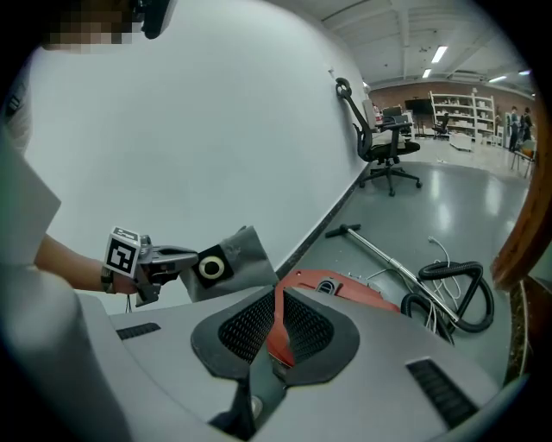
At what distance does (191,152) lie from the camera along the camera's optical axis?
0.380m

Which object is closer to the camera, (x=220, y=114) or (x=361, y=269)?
(x=220, y=114)

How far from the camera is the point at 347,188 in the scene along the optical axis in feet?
3.895

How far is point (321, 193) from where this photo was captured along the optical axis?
90.7 centimetres

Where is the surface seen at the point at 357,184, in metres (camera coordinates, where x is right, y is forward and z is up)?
(0.898, 1.345, 0.419)

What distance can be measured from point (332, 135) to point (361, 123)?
0.327m

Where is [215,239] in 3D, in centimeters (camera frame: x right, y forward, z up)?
(-26.0, 49.2, -7.6)

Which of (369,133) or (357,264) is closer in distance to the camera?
(357,264)

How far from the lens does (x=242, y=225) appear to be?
56.4 cm

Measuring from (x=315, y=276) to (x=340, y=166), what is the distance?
1.101m

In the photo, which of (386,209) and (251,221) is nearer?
(251,221)

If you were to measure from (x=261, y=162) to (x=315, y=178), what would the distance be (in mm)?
420

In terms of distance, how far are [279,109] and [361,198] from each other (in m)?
1.052

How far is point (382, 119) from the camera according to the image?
3.298 feet

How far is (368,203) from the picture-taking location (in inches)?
41.16

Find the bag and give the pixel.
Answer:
[237, 255]

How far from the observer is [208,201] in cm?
45.5

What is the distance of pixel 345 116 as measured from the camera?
1040 millimetres
